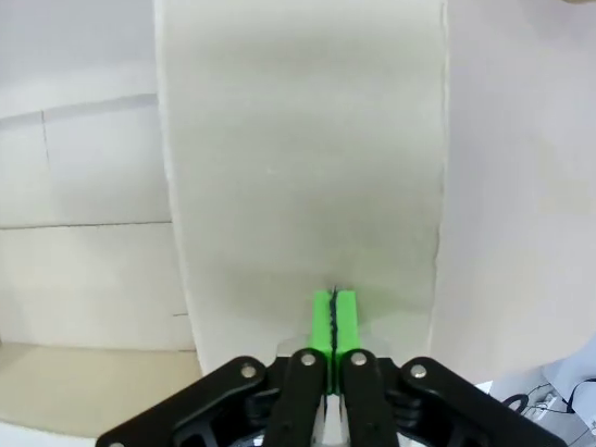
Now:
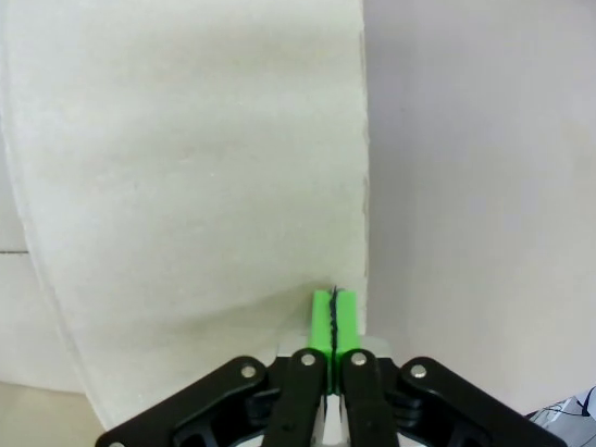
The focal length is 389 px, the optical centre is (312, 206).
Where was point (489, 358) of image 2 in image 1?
[471, 318]
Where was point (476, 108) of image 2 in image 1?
[457, 121]
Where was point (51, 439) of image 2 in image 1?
[110, 388]
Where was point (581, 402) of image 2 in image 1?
[566, 400]
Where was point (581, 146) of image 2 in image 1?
[540, 150]
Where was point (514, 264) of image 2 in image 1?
[488, 240]
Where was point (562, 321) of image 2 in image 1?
[530, 291]
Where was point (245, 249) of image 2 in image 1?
[307, 210]
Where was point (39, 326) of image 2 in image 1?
[105, 289]
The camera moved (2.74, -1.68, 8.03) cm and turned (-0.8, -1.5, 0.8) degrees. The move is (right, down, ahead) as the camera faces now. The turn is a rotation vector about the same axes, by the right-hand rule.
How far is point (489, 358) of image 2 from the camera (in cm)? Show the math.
In image 1: (471, 318)
Lens distortion: too large to triangulate
Depth ~ 27.3 cm
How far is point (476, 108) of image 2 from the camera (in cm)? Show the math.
In image 1: (457, 121)
Lens distortion: too large to triangulate
Depth ~ 20.8 cm
